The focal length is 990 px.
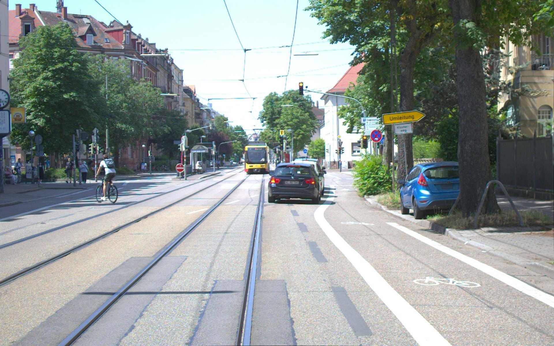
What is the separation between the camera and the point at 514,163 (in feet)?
120

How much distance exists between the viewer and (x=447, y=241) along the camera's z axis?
748 inches

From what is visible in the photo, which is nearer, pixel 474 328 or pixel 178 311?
pixel 474 328

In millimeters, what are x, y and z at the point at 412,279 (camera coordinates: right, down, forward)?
(1740, 1394, 12564)

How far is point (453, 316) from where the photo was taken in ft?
31.2

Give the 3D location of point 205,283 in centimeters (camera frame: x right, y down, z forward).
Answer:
(-85, 138, 1210)

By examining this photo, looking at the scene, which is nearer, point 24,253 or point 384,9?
point 24,253

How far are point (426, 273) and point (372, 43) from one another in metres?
27.8

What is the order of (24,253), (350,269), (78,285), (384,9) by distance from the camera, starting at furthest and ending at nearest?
1. (384,9)
2. (24,253)
3. (350,269)
4. (78,285)

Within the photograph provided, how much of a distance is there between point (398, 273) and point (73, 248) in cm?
641

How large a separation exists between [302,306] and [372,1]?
26.9 meters

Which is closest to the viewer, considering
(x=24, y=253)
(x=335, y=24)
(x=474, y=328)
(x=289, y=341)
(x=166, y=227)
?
(x=289, y=341)

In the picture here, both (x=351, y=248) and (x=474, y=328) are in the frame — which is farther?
(x=351, y=248)

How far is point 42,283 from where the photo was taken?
1229cm

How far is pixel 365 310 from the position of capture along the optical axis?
9.92 meters

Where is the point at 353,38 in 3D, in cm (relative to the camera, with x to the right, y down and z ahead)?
(344, -578, 4373)

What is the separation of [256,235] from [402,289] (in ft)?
27.5

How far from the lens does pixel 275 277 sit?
41.6 feet

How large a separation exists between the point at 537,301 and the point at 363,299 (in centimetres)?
193

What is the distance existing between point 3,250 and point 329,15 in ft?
94.0

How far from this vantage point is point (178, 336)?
8410 millimetres

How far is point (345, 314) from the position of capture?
964 cm

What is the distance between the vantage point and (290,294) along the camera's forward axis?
1103 centimetres
